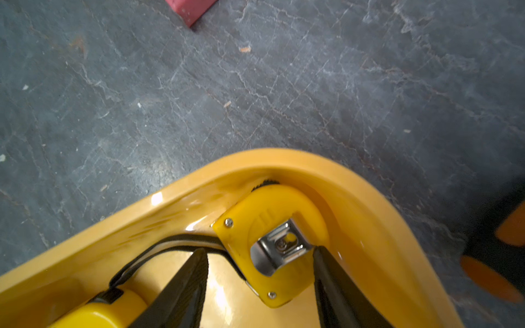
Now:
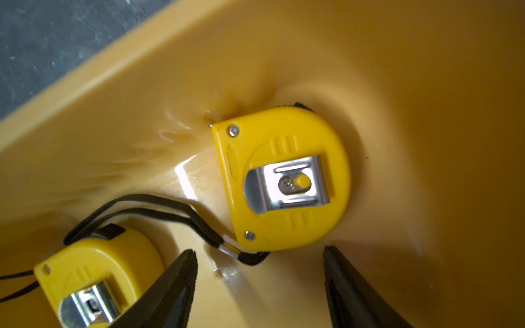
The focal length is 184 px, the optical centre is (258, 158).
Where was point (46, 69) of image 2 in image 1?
[70, 153]
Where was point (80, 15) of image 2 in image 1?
[102, 114]
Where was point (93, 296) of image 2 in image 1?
out of view
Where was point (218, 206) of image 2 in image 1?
hidden
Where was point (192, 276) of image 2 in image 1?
on the gripper
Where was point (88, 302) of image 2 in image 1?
out of view
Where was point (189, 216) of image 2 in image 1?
hidden
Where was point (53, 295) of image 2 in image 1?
out of view
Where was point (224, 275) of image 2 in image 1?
out of view
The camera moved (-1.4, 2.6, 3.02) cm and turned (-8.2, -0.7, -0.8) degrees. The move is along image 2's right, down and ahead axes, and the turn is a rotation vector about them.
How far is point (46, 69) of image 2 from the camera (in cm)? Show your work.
Same point in image 1: (70, 153)
Lens distortion: small, but non-square pixels can throw off triangulation
Depth by eye ≈ 11.6 cm
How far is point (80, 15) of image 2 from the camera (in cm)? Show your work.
Same point in image 1: (102, 114)
Lens distortion: small, but non-square pixels can throw off triangulation
Depth by eye ≈ 11.0 cm
